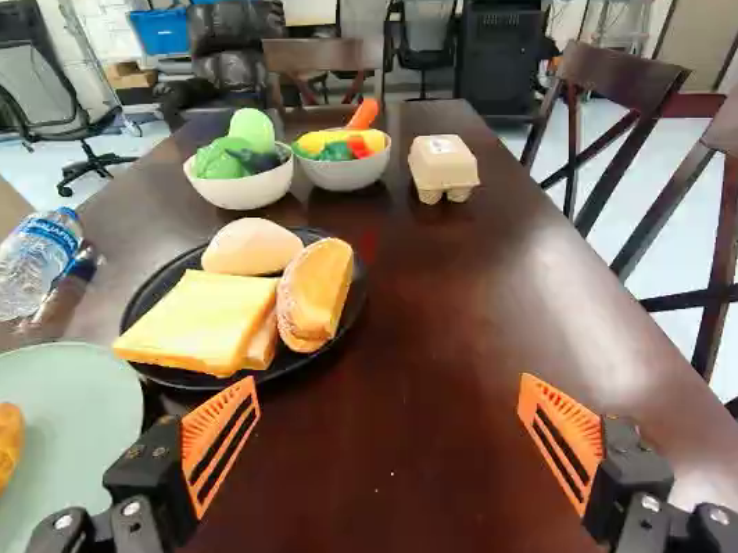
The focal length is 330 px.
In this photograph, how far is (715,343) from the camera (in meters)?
0.458

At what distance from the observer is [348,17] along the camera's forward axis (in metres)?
2.570

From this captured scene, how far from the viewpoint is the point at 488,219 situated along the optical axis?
0.487 m

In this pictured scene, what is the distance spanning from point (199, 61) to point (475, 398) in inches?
120.46

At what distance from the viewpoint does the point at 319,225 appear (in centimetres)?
50.4

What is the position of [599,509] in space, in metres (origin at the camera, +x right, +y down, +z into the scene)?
(0.080, 0.080, 0.102)

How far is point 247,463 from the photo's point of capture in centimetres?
23.6

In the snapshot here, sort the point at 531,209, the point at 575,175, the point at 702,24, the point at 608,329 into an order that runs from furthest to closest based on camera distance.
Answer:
the point at 702,24 → the point at 575,175 → the point at 531,209 → the point at 608,329

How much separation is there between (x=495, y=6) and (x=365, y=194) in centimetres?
293.6

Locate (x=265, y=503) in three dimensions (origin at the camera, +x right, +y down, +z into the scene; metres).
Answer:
(-0.070, 0.154, 0.214)

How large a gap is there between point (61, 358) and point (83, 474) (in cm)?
13.5

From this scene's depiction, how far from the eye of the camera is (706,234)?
1.570 m

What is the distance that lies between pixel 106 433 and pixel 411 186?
1.692 ft

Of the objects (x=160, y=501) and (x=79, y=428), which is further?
(x=79, y=428)

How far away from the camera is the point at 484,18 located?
2586 mm

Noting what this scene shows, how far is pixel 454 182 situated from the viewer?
503 millimetres

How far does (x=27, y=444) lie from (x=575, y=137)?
1.089 metres

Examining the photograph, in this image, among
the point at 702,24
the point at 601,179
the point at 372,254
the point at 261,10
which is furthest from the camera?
the point at 702,24

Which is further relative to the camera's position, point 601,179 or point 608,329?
point 601,179

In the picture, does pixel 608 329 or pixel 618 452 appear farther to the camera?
pixel 608 329

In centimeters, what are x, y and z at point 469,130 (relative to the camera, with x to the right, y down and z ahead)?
(23.9, -34.3, 80.5)

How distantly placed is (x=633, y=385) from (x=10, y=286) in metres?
0.622

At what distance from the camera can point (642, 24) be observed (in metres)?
3.184
